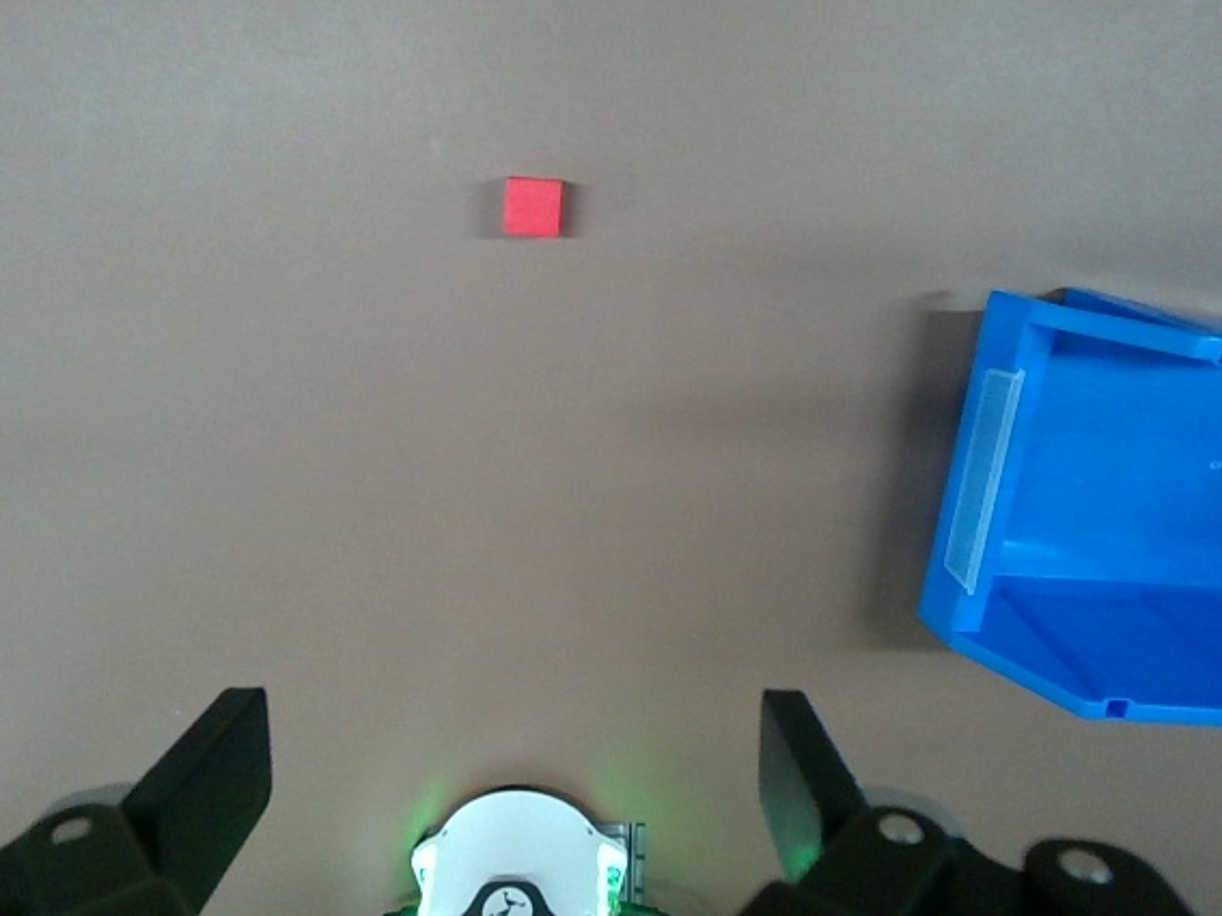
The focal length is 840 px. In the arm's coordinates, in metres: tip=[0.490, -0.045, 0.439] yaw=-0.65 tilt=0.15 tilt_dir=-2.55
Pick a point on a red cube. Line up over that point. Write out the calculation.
Red cube: pixel (531, 199)
Going straight down, the gripper lands at: (584, 375)
Gap right in the picture ≈ -0.032 m
Gap up in the picture ≈ 0.119 m
Picture right, in the arm's axes = (cos(yaw), sin(yaw)) = (cos(-0.65), sin(-0.65)) = (0.796, -0.605)
Picture up, in the arm's axes = (-sin(yaw), cos(yaw)) = (0.605, 0.796)
Move = gap right × picture right + gap up × picture up = -0.032 × (0.796, -0.605) + 0.119 × (0.605, 0.796) = (0.047, 0.114) m
Goal = tip + move = (0.490, -0.045) + (0.047, 0.114) = (0.537, 0.069) m
Length of the move = √(0.047² + 0.114²) = 0.123 m
Already lined up (within 0.02 m)? 0.123 ≥ 0.02, so no
